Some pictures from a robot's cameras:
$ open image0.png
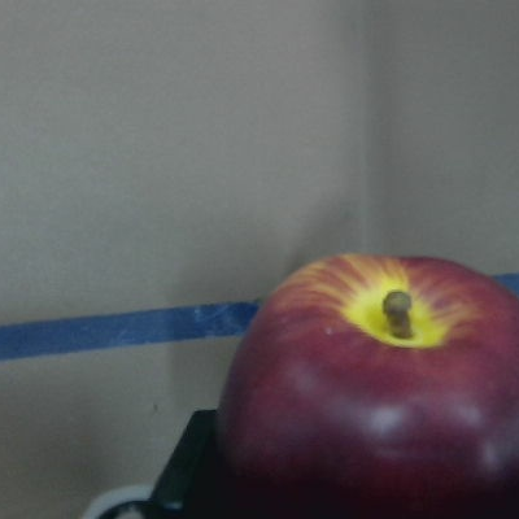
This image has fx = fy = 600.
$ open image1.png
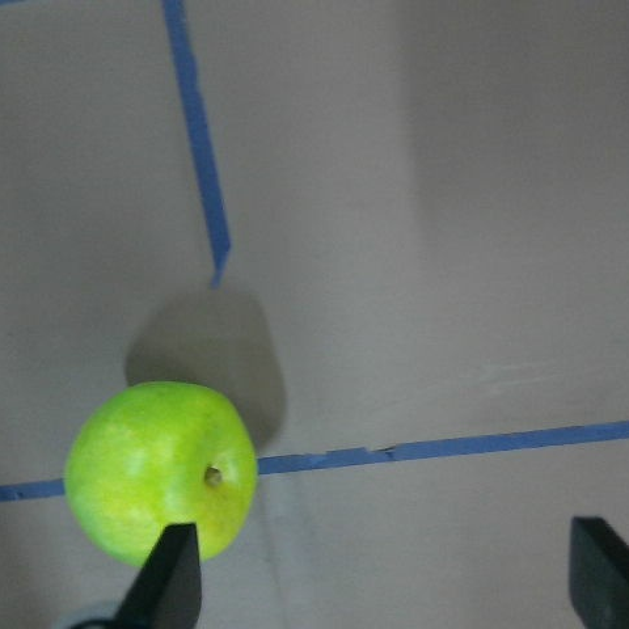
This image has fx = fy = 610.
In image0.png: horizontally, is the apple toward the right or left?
right
